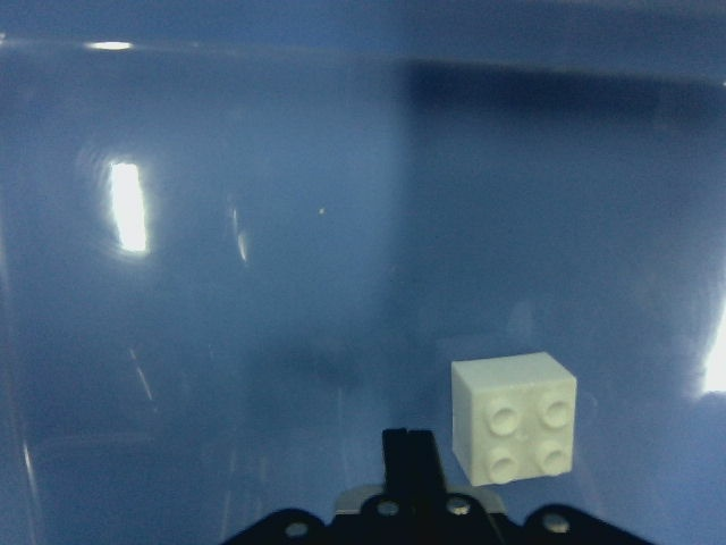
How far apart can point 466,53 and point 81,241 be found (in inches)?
4.56

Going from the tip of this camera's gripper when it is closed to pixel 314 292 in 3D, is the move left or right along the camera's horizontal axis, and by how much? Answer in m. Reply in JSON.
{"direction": "left", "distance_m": 0.028}

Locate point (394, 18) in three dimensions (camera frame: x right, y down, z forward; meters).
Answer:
(0.007, -0.065, 0.134)

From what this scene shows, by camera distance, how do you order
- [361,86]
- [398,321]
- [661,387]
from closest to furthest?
[361,86], [398,321], [661,387]

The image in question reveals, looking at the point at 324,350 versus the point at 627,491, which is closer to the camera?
the point at 324,350

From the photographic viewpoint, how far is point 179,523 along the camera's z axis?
6.66 inches

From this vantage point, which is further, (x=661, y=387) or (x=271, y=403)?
(x=661, y=387)

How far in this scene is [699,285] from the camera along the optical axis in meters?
0.175

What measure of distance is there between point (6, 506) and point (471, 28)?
0.616 ft

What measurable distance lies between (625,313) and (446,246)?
0.218 ft

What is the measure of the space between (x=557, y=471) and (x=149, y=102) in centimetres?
15.3

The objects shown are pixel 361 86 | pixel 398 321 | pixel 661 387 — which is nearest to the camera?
pixel 361 86

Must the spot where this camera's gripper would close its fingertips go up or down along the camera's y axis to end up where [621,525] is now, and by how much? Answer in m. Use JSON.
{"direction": "down", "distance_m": 0.037}

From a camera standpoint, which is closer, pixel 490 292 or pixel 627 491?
pixel 490 292

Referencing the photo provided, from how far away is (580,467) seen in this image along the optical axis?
188 millimetres

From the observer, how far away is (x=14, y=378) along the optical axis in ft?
0.486

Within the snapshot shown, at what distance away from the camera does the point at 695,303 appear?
0.176 m

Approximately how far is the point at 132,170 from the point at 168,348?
5.1cm

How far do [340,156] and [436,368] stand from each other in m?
0.073

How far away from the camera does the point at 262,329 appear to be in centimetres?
15.6

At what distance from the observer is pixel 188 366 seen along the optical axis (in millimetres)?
156

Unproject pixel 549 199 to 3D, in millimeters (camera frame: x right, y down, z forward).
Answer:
(55, -23, 159)

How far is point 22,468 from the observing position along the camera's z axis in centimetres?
15.4

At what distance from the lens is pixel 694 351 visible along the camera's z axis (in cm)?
18.1

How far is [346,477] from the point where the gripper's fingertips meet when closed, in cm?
2.6

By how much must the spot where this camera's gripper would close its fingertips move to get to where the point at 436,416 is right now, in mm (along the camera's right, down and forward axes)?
(11, -11, 13)

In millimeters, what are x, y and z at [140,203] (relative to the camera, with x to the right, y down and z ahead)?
(-61, -19, 142)
